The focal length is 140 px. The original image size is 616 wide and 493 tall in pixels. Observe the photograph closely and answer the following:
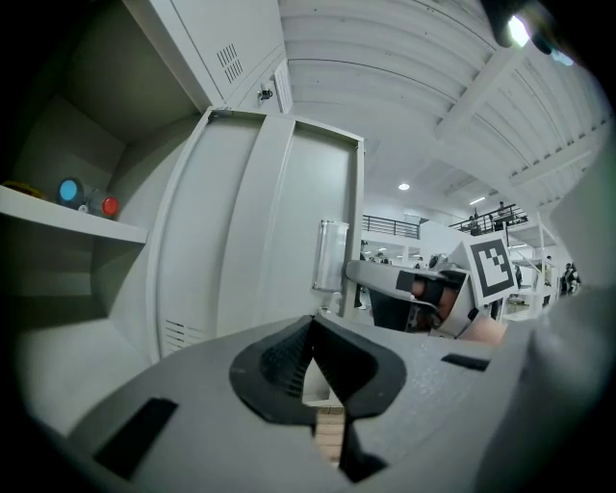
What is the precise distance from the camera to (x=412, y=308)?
0.147 m

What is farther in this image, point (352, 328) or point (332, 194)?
point (332, 194)

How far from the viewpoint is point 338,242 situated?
18.4cm

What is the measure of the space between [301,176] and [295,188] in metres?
0.020

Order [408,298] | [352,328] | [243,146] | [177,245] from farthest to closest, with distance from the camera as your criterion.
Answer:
[243,146], [177,245], [408,298], [352,328]

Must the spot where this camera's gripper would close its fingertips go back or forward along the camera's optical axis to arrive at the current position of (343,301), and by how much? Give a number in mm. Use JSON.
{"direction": "forward", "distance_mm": 62}

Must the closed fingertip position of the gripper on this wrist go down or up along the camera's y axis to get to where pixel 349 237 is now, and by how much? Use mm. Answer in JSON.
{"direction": "up", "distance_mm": 63}

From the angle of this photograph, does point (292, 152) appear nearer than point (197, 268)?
No

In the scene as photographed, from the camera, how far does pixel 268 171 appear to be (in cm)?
16.6

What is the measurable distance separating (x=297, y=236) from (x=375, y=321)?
5.98 inches

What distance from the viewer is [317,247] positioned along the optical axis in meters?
0.183

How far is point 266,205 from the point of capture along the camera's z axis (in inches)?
6.45

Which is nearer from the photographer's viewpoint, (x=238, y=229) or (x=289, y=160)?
(x=238, y=229)

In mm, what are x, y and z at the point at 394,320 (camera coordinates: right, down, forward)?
(108, 96, 158)

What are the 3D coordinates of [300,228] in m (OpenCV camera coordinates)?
(-0.011, -0.021, 0.183)

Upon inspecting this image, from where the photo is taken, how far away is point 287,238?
0.178m

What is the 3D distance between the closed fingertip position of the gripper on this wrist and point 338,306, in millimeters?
72

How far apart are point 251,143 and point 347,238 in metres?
0.190

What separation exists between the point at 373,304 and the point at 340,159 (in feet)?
0.706

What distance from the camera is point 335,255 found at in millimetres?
182

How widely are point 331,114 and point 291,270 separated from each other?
1.852 metres

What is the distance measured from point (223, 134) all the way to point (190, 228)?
0.148m

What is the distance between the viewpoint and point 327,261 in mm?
181

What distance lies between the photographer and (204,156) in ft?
0.524

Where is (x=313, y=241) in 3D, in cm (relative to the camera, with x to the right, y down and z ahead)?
(0.5, -0.5, 18.5)

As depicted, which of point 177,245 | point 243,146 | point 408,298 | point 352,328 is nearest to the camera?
point 352,328

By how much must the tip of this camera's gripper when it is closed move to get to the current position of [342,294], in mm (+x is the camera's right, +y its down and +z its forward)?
(33, 8, 64)
